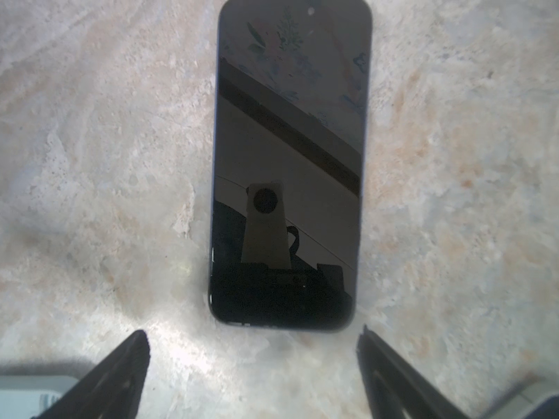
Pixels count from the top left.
the phone located at (293, 48) relative offset (hand frame) - 0.8 inches right, 4.0 inches up, 2.6 inches forward
